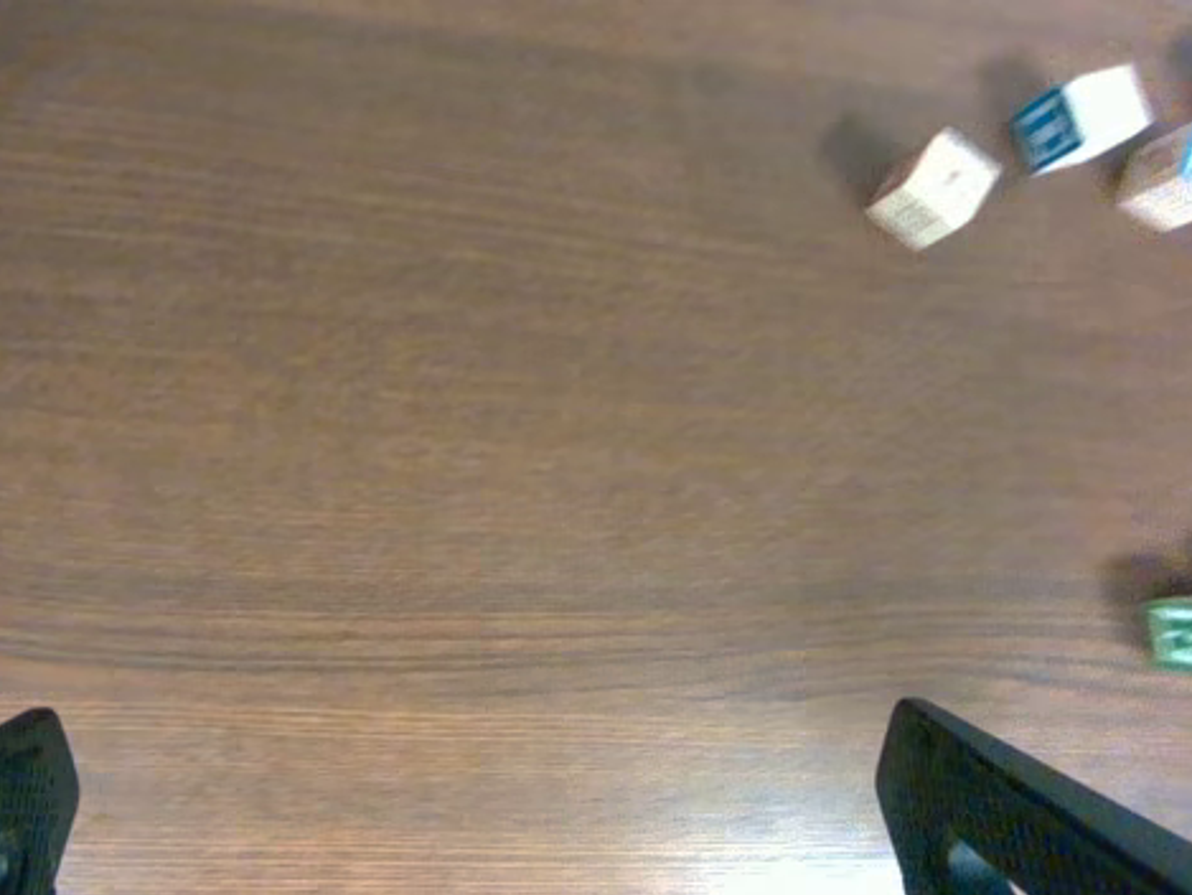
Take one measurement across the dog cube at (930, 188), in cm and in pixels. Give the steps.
Actual size: about 3.5 cm
Opposite edges: (901, 165), (969, 218)
Apparent size = sqrt((969 - 901)^2 + (218 - 165)^2) = 86 px
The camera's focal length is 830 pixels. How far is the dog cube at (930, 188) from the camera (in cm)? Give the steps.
Depth = focal length * actual size / apparent size = 830 * 3.5 / 86 = 33.8 cm
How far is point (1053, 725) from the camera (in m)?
0.350
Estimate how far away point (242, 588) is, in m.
0.309
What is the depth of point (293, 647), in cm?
30.9
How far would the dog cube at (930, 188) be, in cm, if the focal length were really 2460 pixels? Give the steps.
Depth = focal length * actual size / apparent size = 2460 * 3.5 / 86 = 100.1 cm
